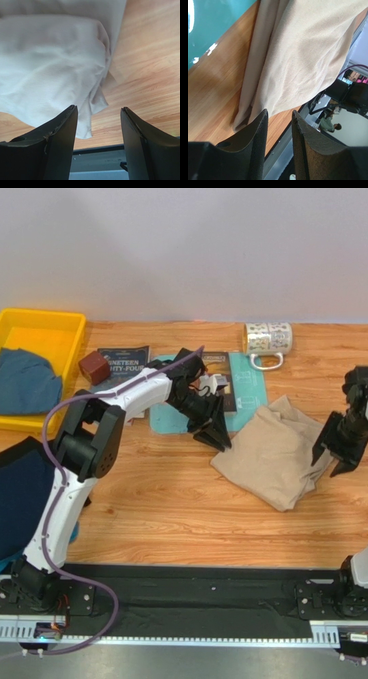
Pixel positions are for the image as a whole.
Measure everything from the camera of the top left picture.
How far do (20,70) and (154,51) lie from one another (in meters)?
0.154

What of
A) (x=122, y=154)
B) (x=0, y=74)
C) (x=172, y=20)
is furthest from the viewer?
(x=122, y=154)

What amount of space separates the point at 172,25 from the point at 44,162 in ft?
0.514

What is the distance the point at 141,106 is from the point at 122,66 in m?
0.083

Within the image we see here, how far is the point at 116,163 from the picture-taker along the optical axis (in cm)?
42.6

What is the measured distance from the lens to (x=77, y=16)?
0.519 feet

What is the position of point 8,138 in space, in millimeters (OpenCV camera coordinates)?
(-207, 124, 422)

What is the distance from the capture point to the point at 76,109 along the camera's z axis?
14.6 centimetres

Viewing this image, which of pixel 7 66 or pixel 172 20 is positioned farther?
pixel 7 66

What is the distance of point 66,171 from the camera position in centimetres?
10.7

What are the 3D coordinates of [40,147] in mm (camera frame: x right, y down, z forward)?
(-19, 22, 62)

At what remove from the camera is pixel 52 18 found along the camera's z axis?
0.155 m

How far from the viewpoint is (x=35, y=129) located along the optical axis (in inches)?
3.65

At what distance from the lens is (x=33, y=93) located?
219 mm

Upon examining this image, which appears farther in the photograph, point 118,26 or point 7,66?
point 7,66

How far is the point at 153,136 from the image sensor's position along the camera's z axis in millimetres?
74

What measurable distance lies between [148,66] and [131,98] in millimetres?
62

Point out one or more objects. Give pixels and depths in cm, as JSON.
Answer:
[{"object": "cloth", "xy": [27, 64], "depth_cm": 18.4}]
